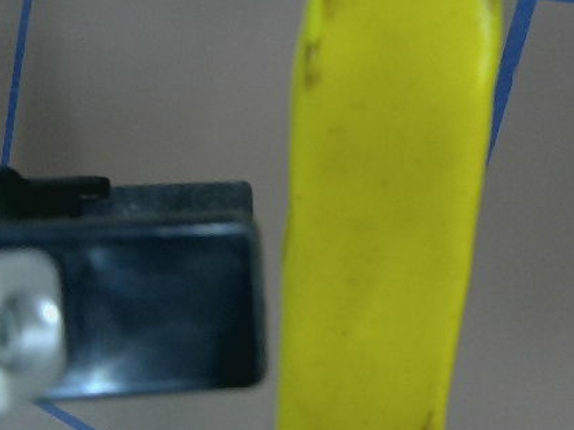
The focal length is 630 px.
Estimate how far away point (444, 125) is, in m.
0.097
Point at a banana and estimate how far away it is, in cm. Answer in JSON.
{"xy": [396, 58], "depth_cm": 9.4}
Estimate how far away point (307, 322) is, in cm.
10.7
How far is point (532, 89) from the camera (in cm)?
35.1
